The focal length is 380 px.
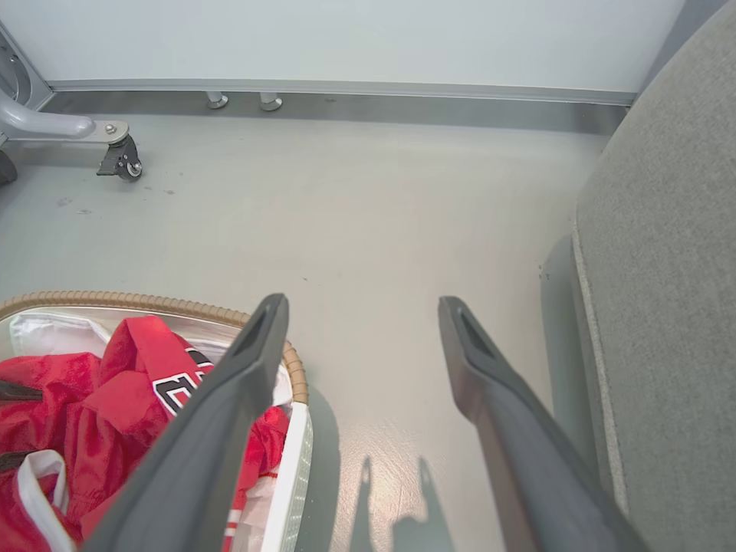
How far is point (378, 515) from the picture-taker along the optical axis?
331 mm

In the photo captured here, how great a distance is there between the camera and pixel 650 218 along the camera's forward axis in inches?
9.23

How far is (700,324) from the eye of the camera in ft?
0.607

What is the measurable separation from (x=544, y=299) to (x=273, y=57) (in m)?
0.487

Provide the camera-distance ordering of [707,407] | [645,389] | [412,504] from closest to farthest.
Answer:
[707,407] < [645,389] < [412,504]

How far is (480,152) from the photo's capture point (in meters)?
0.568

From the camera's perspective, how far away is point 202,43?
52.3 cm

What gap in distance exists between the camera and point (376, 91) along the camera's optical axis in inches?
21.84

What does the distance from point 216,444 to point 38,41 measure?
2.607 feet

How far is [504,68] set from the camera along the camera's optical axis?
0.505m

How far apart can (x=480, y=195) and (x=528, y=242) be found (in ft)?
0.305

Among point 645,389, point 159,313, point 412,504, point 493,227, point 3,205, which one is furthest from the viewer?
point 3,205

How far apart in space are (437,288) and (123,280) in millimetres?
403

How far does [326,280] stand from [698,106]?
357mm

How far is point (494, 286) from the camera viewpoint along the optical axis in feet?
1.471

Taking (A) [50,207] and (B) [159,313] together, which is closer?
(B) [159,313]

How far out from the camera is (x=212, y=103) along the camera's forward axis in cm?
65.7

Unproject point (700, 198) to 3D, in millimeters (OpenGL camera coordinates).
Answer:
(170, 40, -196)

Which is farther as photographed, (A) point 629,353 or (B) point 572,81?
(B) point 572,81

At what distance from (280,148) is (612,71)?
469mm

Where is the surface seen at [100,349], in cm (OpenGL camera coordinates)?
(-22.7, -6.3, -30.5)

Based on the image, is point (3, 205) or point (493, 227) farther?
point (3, 205)

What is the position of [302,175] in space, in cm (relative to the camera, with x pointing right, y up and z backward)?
(-9.8, 15.0, -56.0)
